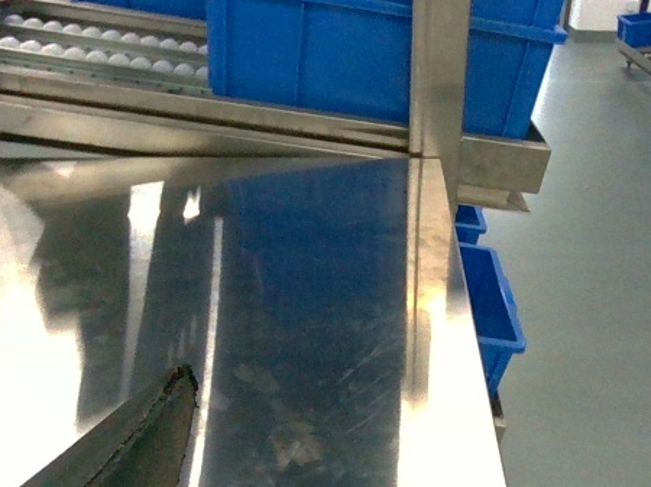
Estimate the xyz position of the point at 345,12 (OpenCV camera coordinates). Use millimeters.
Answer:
(26, -297, 748)

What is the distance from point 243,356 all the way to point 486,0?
55.1 cm

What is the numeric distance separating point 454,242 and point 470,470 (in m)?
0.272

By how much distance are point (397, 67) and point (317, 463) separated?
1.898 feet

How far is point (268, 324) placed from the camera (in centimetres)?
45.2

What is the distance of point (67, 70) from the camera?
956mm

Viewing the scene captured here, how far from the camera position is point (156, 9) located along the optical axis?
1.235 meters

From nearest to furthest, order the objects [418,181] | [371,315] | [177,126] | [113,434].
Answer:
1. [113,434]
2. [371,315]
3. [418,181]
4. [177,126]

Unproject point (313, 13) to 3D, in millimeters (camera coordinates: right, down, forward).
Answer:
(-15, -297, 757)

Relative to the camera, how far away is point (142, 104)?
31.38 inches

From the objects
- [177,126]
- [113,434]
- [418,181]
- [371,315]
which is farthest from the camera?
[177,126]

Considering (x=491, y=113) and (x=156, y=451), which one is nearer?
(x=156, y=451)

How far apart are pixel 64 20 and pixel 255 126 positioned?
644 millimetres

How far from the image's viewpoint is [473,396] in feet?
1.223

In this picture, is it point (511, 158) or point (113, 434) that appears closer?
point (113, 434)

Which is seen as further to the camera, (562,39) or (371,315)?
(562,39)

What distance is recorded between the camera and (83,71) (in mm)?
957

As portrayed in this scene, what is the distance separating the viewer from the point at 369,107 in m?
0.810

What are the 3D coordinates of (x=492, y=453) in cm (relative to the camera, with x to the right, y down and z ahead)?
(9.8, 12.4, 33.3)

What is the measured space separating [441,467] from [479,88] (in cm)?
57.7

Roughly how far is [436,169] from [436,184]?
0.137 feet

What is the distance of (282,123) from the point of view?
784 millimetres

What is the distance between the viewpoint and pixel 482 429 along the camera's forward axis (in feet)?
1.144
